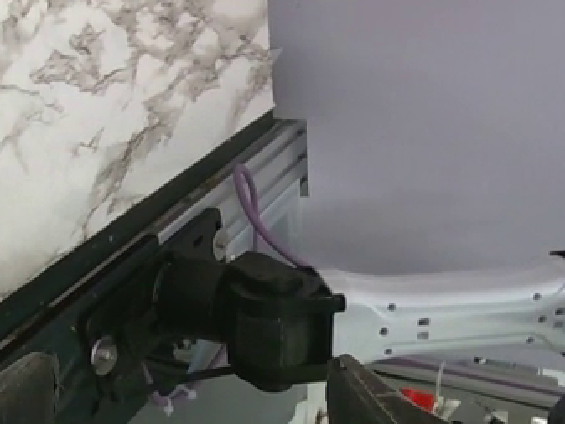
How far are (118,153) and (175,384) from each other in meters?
0.21

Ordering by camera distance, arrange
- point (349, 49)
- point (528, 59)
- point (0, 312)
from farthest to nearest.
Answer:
1. point (349, 49)
2. point (528, 59)
3. point (0, 312)

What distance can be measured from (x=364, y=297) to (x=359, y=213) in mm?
318

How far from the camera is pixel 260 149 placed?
26.96 inches

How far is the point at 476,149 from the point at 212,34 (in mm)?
295

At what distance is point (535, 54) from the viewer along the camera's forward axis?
63.6 centimetres

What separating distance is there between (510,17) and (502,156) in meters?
0.13

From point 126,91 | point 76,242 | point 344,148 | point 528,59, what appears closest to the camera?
point 76,242

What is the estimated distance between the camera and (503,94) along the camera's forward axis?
0.66m

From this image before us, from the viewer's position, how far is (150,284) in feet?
1.64

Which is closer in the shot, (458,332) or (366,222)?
(458,332)

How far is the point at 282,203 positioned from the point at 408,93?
17.6 centimetres

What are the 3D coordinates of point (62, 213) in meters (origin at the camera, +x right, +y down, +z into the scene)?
(-0.142, 0.001, 0.414)

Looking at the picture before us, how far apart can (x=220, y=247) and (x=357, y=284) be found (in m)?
0.18

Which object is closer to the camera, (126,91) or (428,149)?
(126,91)

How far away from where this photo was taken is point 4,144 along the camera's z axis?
363mm

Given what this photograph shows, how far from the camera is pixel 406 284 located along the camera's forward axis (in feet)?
1.58

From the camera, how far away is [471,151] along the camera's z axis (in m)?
0.69

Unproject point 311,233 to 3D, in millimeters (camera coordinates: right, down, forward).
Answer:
(33, 27, 806)

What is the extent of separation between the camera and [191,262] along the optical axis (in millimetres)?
512

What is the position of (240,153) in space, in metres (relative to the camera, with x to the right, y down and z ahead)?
(-0.042, -0.056, 0.648)

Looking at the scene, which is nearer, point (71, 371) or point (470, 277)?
point (71, 371)

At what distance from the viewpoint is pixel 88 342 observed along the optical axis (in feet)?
1.45
